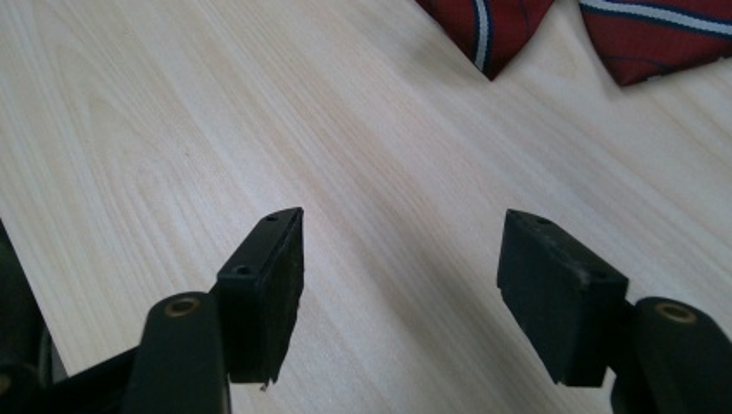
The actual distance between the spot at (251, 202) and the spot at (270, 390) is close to 7.4 cm.
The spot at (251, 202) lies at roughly 15.8 cm from the camera.
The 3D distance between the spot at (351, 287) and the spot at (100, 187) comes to 12.8 cm.
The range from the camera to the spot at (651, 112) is 13.6 cm.
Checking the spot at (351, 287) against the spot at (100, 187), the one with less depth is the spot at (351, 287).
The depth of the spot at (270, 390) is 14.0 cm.
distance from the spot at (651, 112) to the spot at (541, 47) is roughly 4.7 cm
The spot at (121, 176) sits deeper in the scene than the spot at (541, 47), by 2.4 cm.
